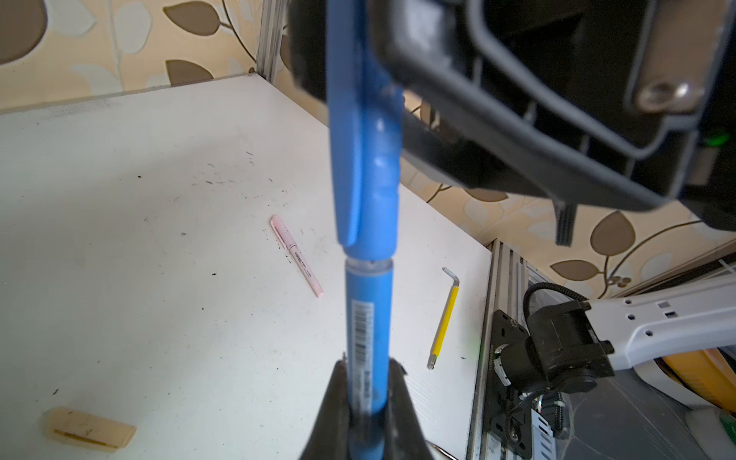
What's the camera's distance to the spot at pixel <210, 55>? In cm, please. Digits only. 54.8
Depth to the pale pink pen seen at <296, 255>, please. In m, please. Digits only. 0.369
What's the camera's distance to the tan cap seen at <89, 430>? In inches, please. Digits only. 7.8
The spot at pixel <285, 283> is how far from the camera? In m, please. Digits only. 0.345
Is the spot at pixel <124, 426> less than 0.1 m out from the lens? no
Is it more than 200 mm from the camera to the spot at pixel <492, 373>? yes
